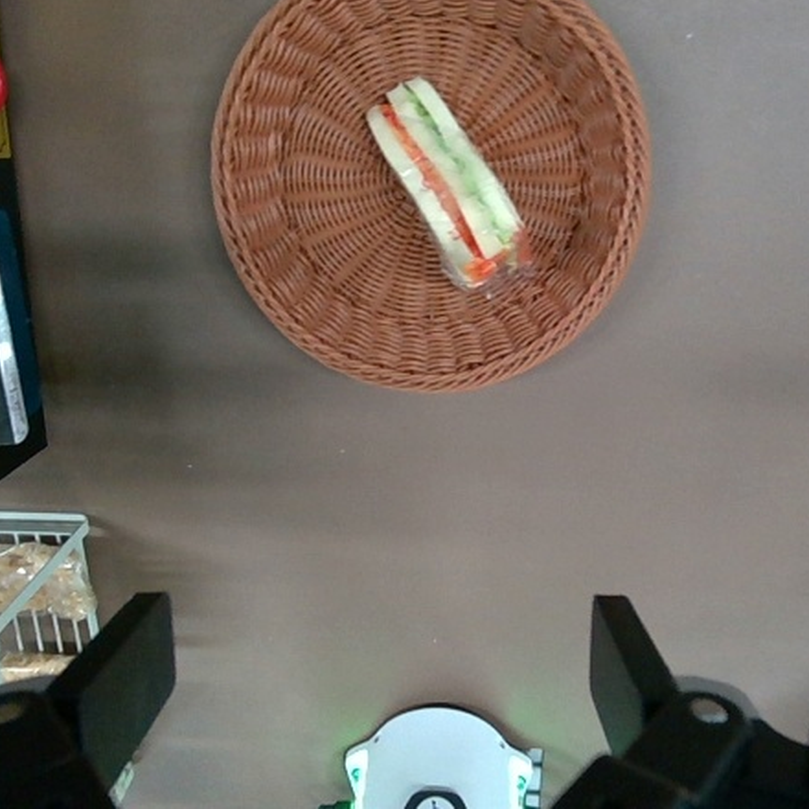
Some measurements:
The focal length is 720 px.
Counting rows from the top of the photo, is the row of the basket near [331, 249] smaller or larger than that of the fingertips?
smaller
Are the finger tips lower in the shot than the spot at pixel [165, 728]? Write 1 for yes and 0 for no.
0
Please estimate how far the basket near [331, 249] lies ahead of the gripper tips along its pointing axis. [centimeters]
39.1 cm
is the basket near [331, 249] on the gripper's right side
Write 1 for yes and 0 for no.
0
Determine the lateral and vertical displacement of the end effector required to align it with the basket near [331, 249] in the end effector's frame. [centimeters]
6.7 cm to the left / 8.5 cm up
